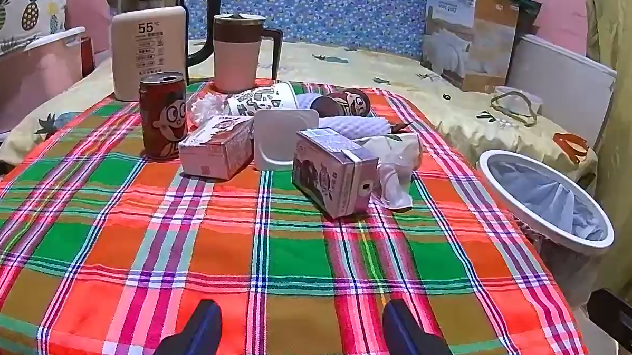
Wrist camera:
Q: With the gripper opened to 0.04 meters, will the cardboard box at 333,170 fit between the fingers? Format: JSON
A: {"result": false}
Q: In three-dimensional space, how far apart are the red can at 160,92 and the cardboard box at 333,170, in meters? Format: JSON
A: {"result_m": 0.187}
